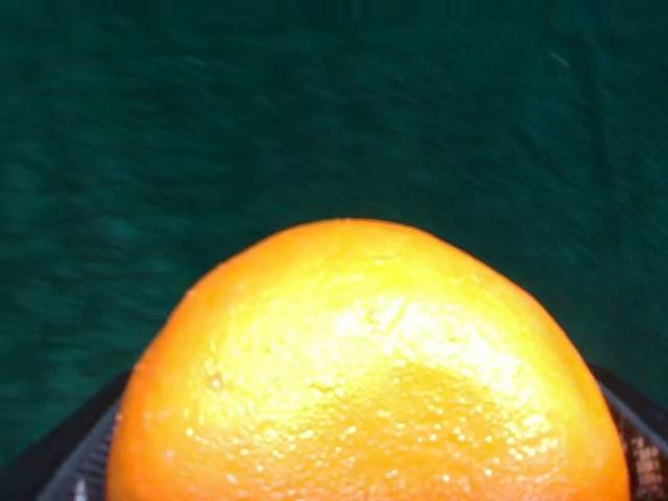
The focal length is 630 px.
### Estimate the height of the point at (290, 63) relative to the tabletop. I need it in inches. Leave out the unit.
0.0

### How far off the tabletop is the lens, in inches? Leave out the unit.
9.5

